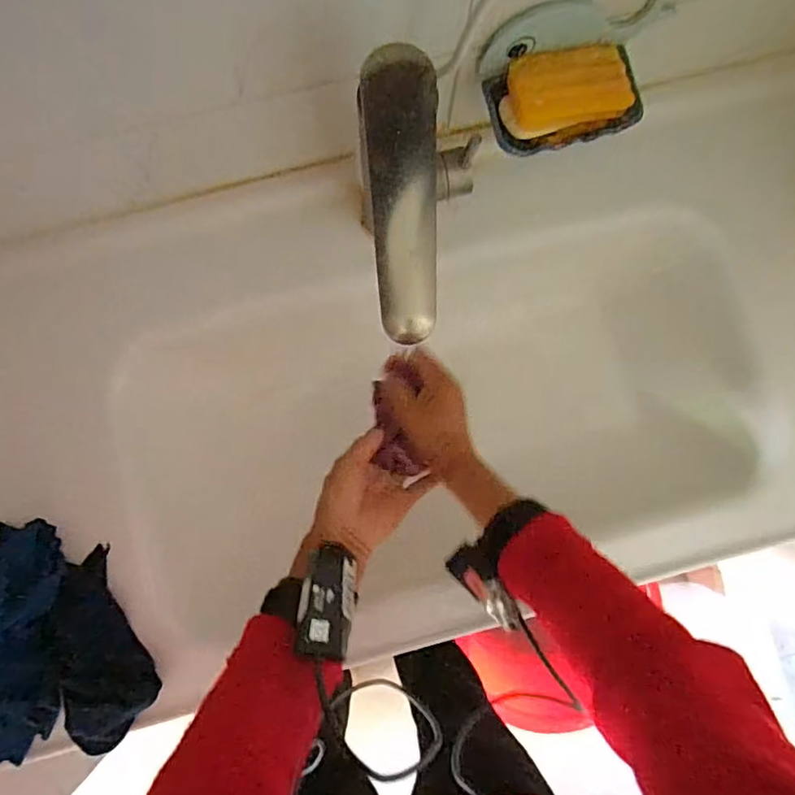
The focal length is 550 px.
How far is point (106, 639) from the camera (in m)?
0.49
